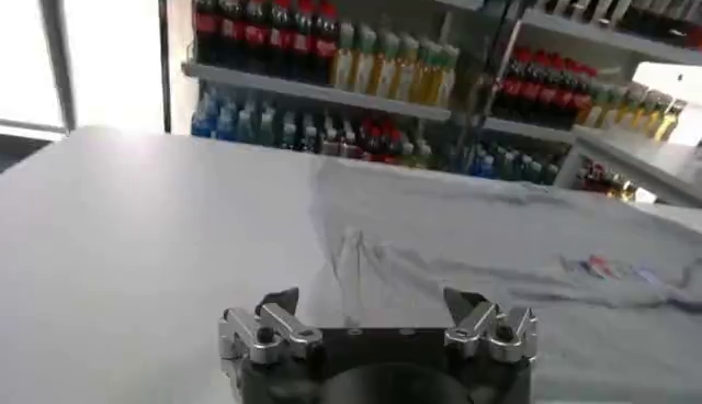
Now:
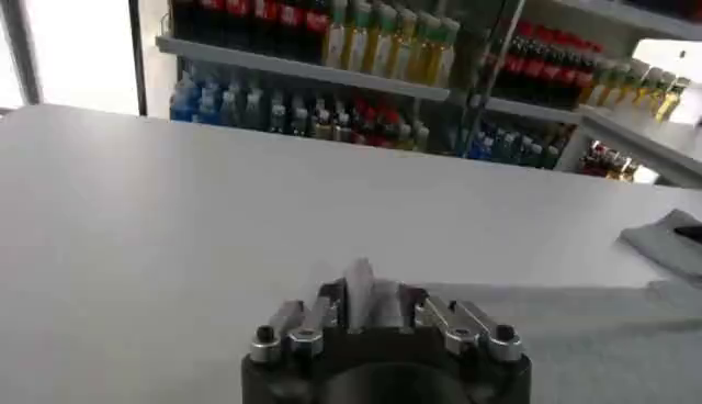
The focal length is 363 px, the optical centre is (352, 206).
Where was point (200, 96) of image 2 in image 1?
[218, 115]
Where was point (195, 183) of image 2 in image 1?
[209, 185]
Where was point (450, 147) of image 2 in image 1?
[451, 164]
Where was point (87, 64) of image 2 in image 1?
[119, 86]
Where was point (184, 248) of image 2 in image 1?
[198, 230]
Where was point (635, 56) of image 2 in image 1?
[635, 79]
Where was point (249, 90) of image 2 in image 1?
[263, 110]
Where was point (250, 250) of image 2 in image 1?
[247, 234]
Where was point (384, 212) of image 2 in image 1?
[359, 210]
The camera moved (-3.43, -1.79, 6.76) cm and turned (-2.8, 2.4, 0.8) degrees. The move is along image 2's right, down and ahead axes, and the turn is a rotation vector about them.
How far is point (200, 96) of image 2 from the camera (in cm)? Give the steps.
Same point in image 1: (218, 115)
Lens distortion: small
With the camera's turn undone = (218, 115) rotated by (2.8, -2.4, -0.8) degrees = (197, 96)
Parallax in x = 197 - 200 = -3 px, too small to triangulate
Estimated depth ≈ 103.8 cm
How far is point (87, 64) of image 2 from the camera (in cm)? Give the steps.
Same point in image 1: (119, 86)
Lens distortion: small
With the camera's turn undone = (119, 86) rotated by (2.8, -2.4, -0.8) degrees = (91, 66)
Parallax in x = 91 - 87 = 4 px, too small to triangulate
Estimated depth ≈ 152.0 cm
